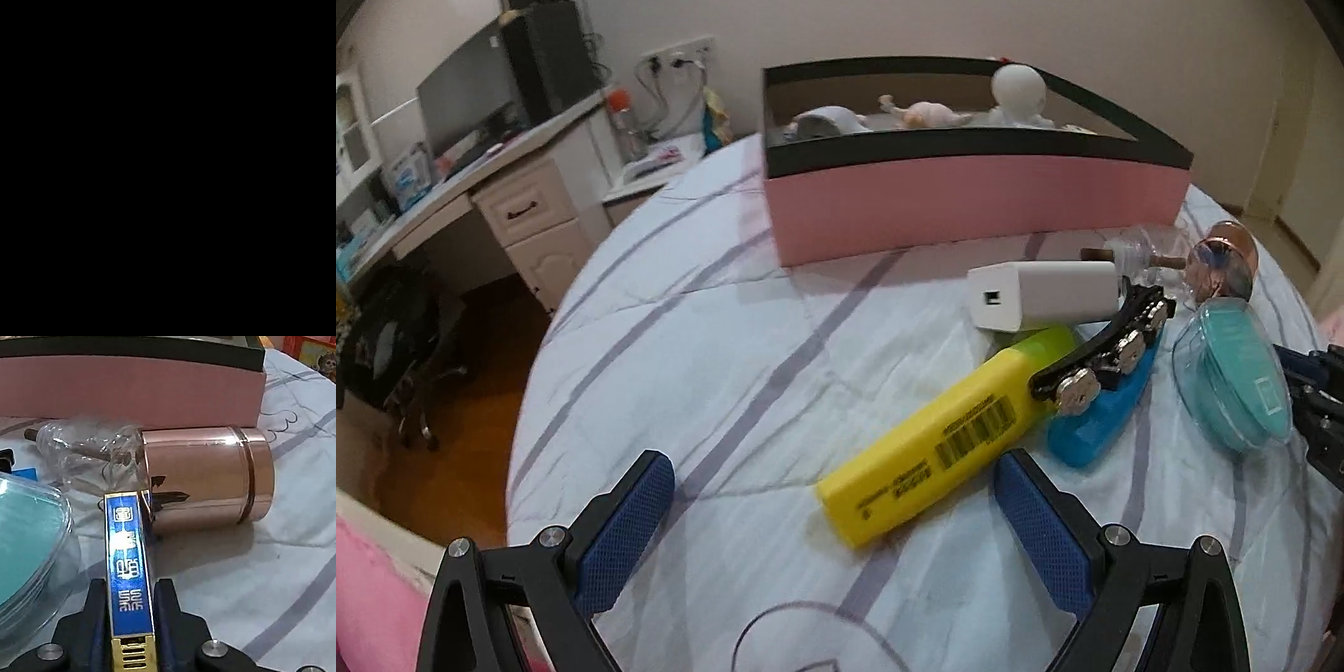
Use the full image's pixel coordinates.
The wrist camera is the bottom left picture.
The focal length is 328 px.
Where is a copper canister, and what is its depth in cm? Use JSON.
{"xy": [207, 474], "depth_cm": 11.8}
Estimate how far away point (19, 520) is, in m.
0.11
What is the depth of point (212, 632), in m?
0.11
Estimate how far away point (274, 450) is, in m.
0.18
